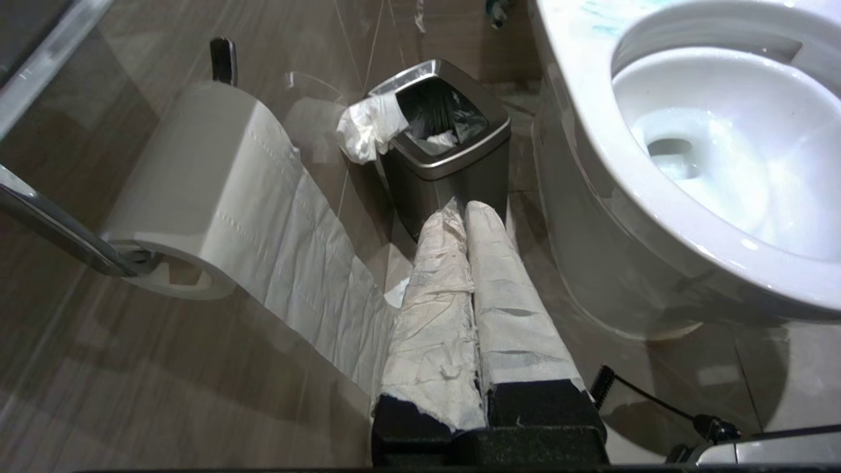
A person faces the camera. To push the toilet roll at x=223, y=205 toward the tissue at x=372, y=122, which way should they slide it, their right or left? left
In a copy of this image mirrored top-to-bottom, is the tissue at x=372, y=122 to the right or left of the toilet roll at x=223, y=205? right
